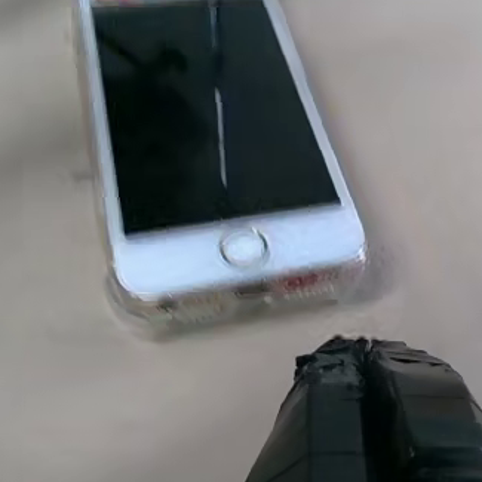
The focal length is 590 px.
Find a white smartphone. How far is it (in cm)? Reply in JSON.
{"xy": [230, 220], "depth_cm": 14.4}
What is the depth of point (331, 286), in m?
0.146
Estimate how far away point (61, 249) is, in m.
0.147
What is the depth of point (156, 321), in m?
0.139
